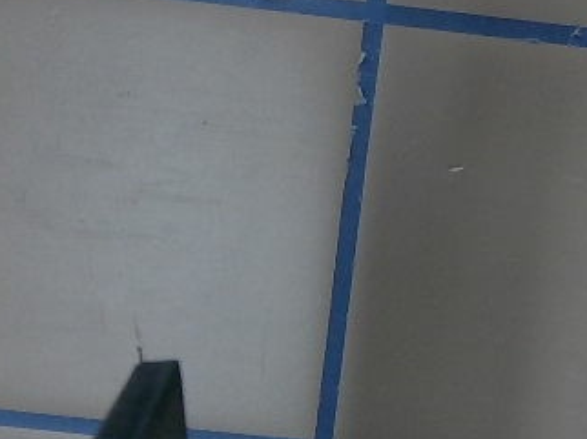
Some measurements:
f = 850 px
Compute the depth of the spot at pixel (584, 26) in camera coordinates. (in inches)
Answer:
15.7 in.
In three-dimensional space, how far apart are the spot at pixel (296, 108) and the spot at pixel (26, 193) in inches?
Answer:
5.6 in.
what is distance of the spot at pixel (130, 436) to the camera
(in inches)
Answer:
4.8 in.
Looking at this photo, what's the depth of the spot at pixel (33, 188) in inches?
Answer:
17.4 in.
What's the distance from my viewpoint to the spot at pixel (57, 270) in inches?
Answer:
17.8 in.
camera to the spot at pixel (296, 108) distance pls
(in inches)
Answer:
16.5 in.
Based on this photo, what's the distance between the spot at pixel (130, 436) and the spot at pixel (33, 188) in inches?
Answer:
13.4 in.
